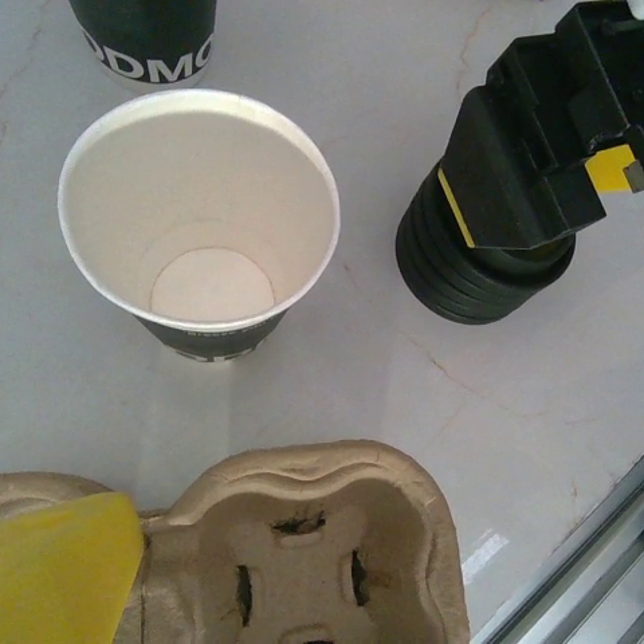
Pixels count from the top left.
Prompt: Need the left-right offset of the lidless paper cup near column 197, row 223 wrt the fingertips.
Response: Approximately 95 mm left.

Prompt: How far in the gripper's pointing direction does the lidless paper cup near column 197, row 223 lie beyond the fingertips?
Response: That'd be 174 mm.

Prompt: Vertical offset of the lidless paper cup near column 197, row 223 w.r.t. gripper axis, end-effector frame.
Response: You need 6 mm up.

